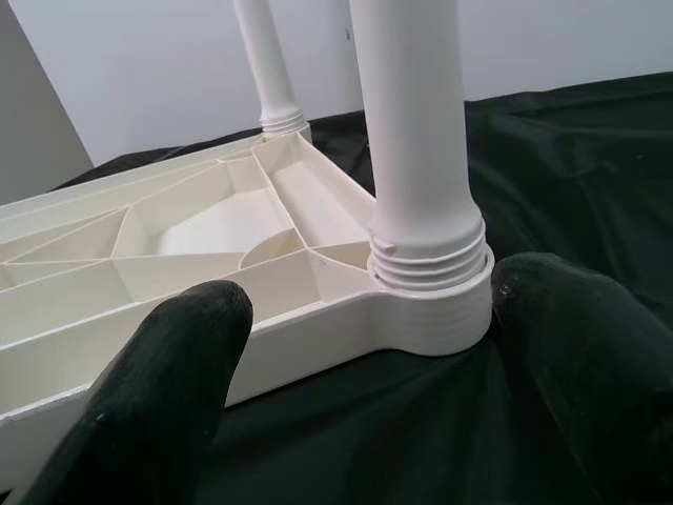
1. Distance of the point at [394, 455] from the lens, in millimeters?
138
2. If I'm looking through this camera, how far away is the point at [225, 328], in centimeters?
8.4
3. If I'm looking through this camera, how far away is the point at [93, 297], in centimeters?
23.3
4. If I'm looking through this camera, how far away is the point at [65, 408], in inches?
5.7
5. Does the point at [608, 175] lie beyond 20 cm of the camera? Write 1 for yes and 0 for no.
1
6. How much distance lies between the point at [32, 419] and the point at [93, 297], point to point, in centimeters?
10.1
